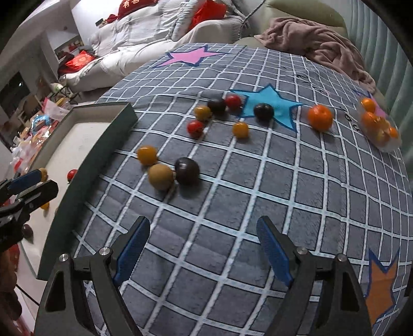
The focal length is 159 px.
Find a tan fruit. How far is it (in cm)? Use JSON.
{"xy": [160, 176], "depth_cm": 14.6}
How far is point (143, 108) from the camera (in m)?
0.25
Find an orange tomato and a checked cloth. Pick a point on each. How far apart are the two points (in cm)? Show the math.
Orange tomato: pixel (147, 154), depth ≈ 16.8 cm
Checked cloth: pixel (232, 207), depth ≈ 14.3 cm
Gap across the image ≈ 10.3 cm
Depth gap = 16.8 − 14.3 = 2.5 cm
Total distance = √(gap across the image² + depth gap²) = √(10.3² + 2.5²) = 10.6 cm
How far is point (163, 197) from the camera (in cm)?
15.6
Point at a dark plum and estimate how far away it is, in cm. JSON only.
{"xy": [187, 170], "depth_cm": 14.7}
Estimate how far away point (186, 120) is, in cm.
21.2
